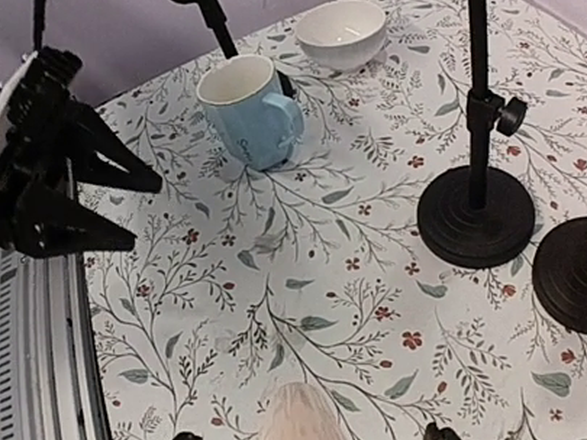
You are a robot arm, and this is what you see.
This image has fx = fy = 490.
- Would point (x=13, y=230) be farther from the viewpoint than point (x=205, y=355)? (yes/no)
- No
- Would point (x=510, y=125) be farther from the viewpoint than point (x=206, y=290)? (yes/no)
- No
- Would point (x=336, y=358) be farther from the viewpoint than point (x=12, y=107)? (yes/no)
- Yes
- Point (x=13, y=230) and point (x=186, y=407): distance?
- Approx. 8.4 inches
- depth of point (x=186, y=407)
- Approx. 15.8 inches
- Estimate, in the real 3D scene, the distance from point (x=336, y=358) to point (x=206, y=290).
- Approx. 5.8 inches
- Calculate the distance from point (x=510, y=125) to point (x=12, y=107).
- Approx. 12.4 inches
